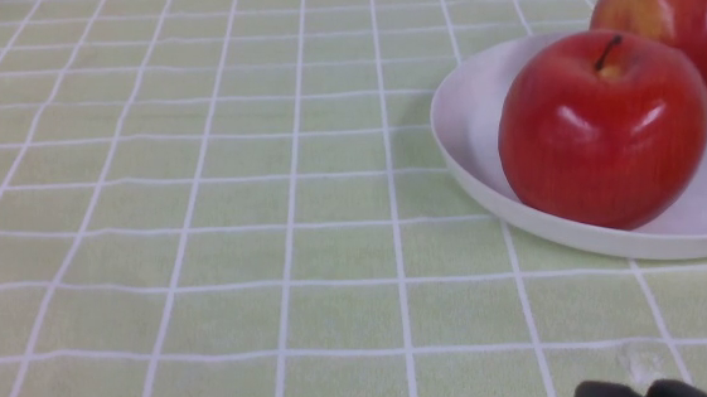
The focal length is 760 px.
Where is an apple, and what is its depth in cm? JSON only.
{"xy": [606, 121], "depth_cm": 28.2}
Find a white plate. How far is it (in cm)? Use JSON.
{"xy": [705, 223], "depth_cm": 32.9}
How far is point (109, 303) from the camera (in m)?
0.32
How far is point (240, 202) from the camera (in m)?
0.36
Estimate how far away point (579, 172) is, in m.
0.29
